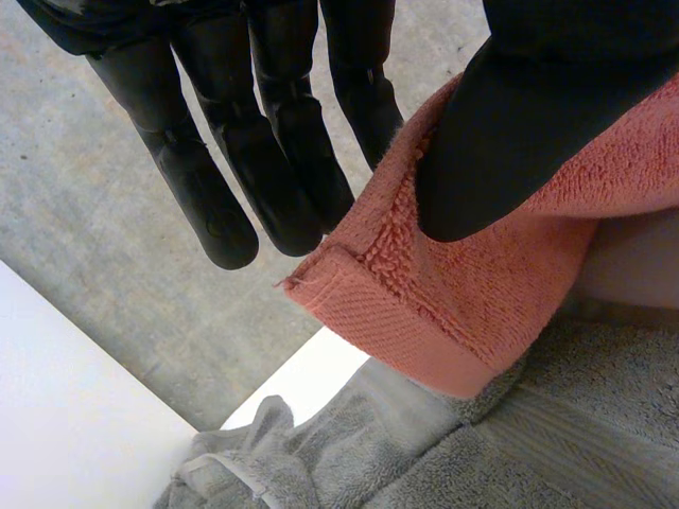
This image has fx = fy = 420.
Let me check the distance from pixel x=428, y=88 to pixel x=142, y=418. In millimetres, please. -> 631 mm
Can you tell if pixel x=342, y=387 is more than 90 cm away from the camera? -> Nope
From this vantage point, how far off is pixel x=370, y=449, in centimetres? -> 26.3 cm
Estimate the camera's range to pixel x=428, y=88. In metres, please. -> 0.642 m
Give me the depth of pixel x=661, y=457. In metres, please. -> 0.161 m
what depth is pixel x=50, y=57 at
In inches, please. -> 22.1 in
